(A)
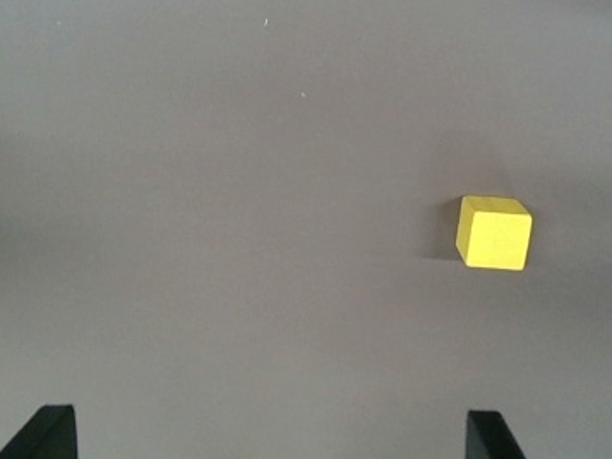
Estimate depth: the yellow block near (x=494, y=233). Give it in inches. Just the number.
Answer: 21.5
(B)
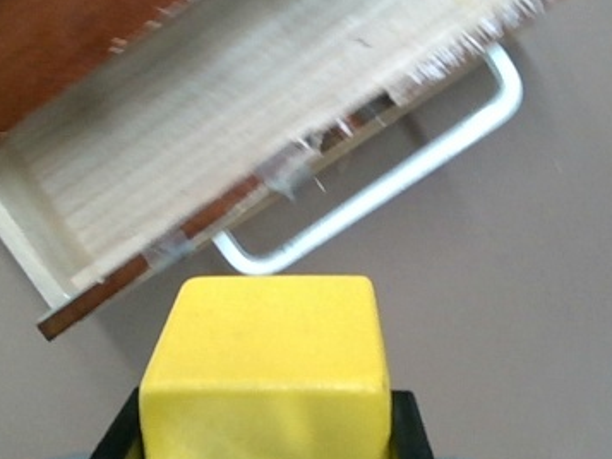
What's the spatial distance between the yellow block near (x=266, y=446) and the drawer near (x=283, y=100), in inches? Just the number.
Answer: 9.2
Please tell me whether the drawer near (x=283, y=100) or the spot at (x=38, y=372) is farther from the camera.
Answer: spot at (x=38, y=372)
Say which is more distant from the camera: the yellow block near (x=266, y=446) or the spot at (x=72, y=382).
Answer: spot at (x=72, y=382)
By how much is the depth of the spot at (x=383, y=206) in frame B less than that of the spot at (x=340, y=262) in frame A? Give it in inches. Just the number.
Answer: 5.6
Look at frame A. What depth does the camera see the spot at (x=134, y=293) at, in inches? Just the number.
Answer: 24.9
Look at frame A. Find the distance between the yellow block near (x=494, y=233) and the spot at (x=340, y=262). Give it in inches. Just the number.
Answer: 5.7
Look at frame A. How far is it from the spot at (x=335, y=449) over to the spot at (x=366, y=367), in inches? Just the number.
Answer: 3.8
